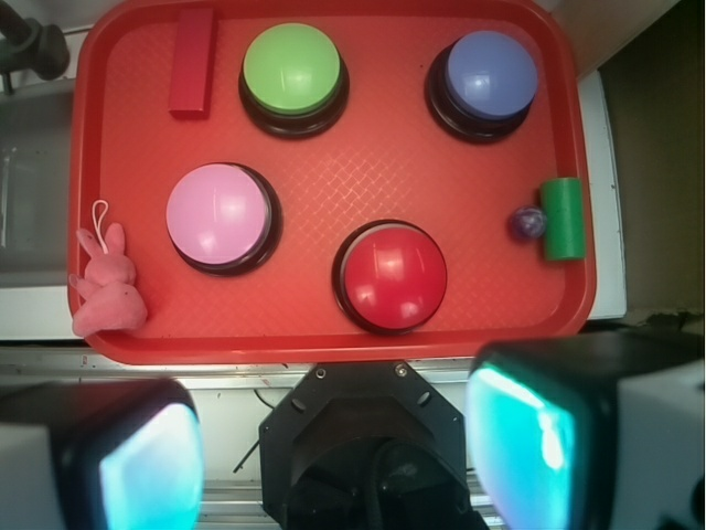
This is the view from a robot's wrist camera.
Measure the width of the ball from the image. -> 26 millimetres
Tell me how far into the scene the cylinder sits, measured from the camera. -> 266 millimetres
